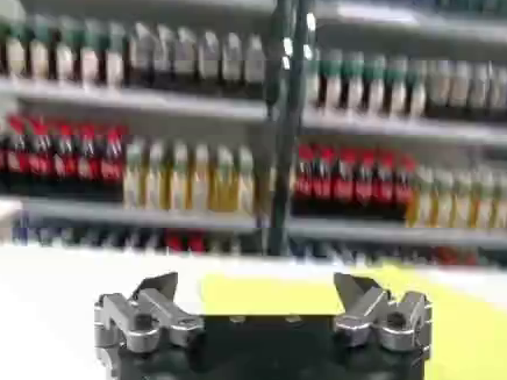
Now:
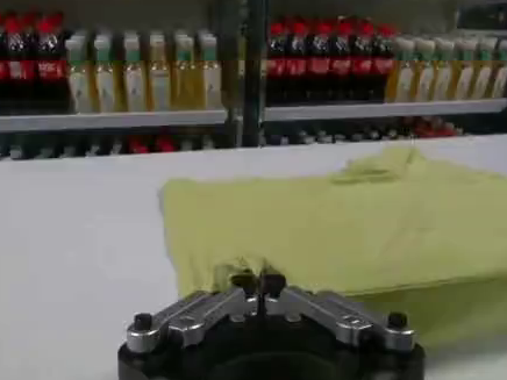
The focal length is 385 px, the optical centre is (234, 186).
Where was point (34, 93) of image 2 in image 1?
[94, 188]
